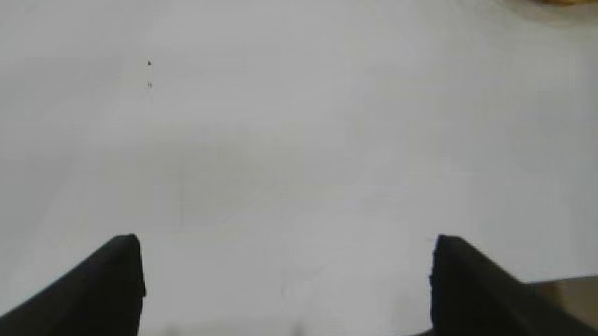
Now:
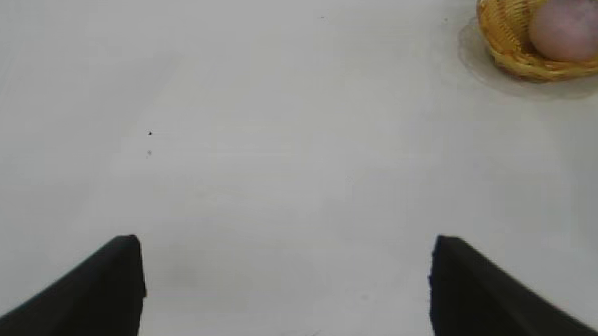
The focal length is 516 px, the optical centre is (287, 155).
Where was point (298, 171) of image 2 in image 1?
[304, 104]
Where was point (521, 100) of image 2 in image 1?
[540, 26]
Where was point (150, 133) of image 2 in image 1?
[149, 63]
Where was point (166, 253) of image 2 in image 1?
[173, 188]
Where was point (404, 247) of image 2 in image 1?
[408, 184]
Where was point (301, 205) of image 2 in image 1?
[307, 140]
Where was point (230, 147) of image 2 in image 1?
[233, 77]
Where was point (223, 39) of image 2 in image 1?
out of view
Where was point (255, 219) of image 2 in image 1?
[260, 154]
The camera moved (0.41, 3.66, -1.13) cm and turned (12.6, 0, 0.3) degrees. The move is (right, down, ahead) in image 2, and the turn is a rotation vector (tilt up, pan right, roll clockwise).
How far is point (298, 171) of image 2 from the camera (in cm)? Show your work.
Same point in image 1: (304, 104)
Lens distortion: small
With the camera's turn undone = (304, 104) rotated by (-12.6, 0, -0.3) degrees = (304, 218)
Parallax in y = 218 - 171 = 47 px
Pixels from centre = 218 - 155 = 63 px
Depth = (focal length * move down - pixels from centre * move ahead) / parallax = (516 * 3.66 - 63 * (-1.13)) / 47 = (1888.56 - (-71.19)) / 47 = 1959.75 / 47 = 41.7 cm
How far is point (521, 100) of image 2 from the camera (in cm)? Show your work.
Same point in image 1: (540, 26)
Lens distortion: small
With the camera's turn undone = (540, 26) rotated by (-12.6, 0, -0.3) degrees = (532, 141)
Parallax in y = 141 - 100 = 41 px
Pixels from centre = 141 - 155 = -14 px
Depth = (focal length * move down - pixels from centre * move ahead) / parallax = (516 * 3.66 - (-14) * (-1.13)) / 41 = (1888.56 - 15.82) / 41 = 1872.74 / 41 = 45.7 cm
